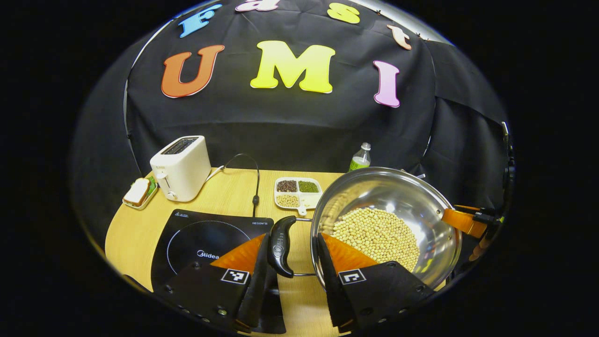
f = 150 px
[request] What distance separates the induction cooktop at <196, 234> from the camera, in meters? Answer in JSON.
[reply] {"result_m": 0.230}
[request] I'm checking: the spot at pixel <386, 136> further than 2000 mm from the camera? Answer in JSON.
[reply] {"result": false}
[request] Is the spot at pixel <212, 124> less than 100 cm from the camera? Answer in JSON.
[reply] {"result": true}
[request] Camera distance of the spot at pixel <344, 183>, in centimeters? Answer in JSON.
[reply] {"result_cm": 21.0}
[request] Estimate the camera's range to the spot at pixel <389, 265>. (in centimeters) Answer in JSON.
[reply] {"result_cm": 6.3}
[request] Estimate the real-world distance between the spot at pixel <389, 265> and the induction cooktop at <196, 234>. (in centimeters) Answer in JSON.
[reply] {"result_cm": 32.2}
